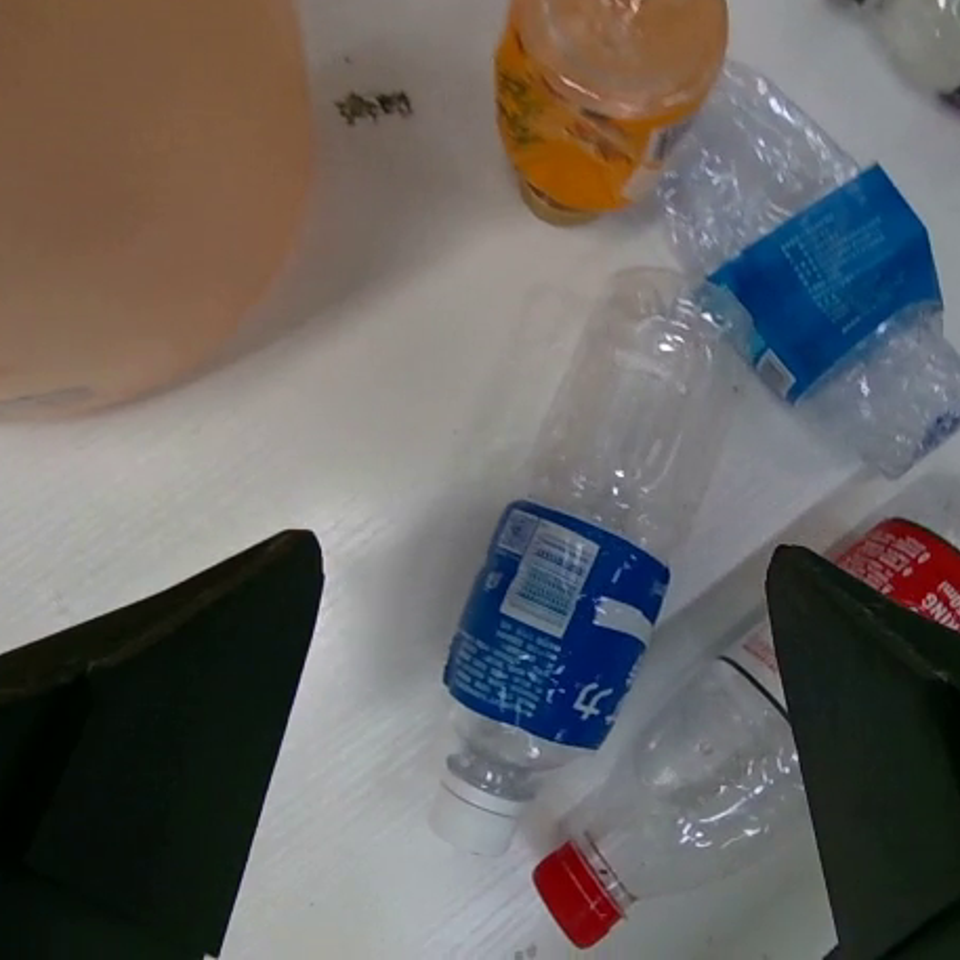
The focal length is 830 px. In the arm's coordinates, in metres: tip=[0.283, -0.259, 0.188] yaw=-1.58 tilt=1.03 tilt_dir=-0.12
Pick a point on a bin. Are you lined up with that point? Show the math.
Bin: pixel (93, 162)
Where the gripper would land if lowered vertically: (485, 566)
Error right in the image ≈ -0.094 m
Error up in the image ≈ 0.083 m
Image right, in the arm's axes = (cos(yaw), sin(yaw)) = (cos(-1.58), sin(-1.58)) = (-0.009, -1.000)
Image up, in the arm's axes = (-sin(yaw), cos(yaw)) = (1.000, -0.009)
Move = error right × image right + error up × image up = -0.094 × (-0.009, -1.000) + 0.083 × (1.000, -0.009) = (0.084, 0.093) m
New position = tip + move = (0.283, -0.259) + (0.084, 0.093) = (0.367, -0.166) m
Distance to move = √(0.084² + 0.093²) = 0.125 m
Lined up (within 0.02 m)? 0.125 ≥ 0.02, so no
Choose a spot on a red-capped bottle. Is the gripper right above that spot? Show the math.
Red-capped bottle: pixel (931, 561)
Where the gripper would land if lowered vertically: (485, 566)
Error right in the image ≈ 0.159 m
Error up in the image ≈ 0.002 m
Image right, in the arm's axes = (cos(yaw), sin(yaw)) = (cos(-1.58), sin(-1.58)) = (-0.009, -1.000)
Image up, in the arm's axes = (-sin(yaw), cos(yaw)) = (1.000, -0.009)
Move = error right × image right + error up × image up = 0.159 × (-0.009, -1.000) + 0.002 × (1.000, -0.009) = (0.001, -0.159) m
New position = tip + move = (0.283, -0.259) + (0.001, -0.159) = (0.284, -0.418) m
Distance to move = √(0.001² + (-0.159)²) = 0.159 m
Lined up (within 0.02 m)? 0.159 ≥ 0.02, so no
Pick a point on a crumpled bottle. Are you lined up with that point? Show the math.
Crumpled bottle: pixel (826, 290)
Where the gripper would land if lowered vertically: (485, 566)
Error right in the image ≈ 0.129 m
Error up in the image ≈ 0.106 m
Image right, in the arm's axes = (cos(yaw), sin(yaw)) = (cos(-1.58), sin(-1.58)) = (-0.009, -1.000)
Image up, in the arm's axes = (-sin(yaw), cos(yaw)) = (1.000, -0.009)
Move = error right × image right + error up × image up = 0.129 × (-0.009, -1.000) + 0.106 × (1.000, -0.009) = (0.105, -0.130) m
New position = tip + move = (0.283, -0.259) + (0.105, -0.130) = (0.388, -0.389) m
Distance to move = √(0.105² + (-0.130)²) = 0.167 m
Lined up (within 0.02 m)? 0.167 ≥ 0.02, so no
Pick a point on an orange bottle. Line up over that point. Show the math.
Orange bottle: pixel (606, 68)
Where the gripper would land if lowered vertically: (485, 566)
Error right in the image ≈ 0.024 m
Error up in the image ≈ 0.133 m
Image right, in the arm's axes = (cos(yaw), sin(yaw)) = (cos(-1.58), sin(-1.58)) = (-0.009, -1.000)
Image up, in the arm's axes = (-sin(yaw), cos(yaw)) = (1.000, -0.009)
Move = error right × image right + error up × image up = 0.024 × (-0.009, -1.000) + 0.133 × (1.000, -0.009) = (0.133, -0.025) m
New position = tip + move = (0.283, -0.259) + (0.133, -0.025) = (0.416, -0.284) m
Distance to move = √(0.133² + (-0.025)²) = 0.135 m
Lined up before the move (within 0.02 m)? 0.135 ≥ 0.02, so no
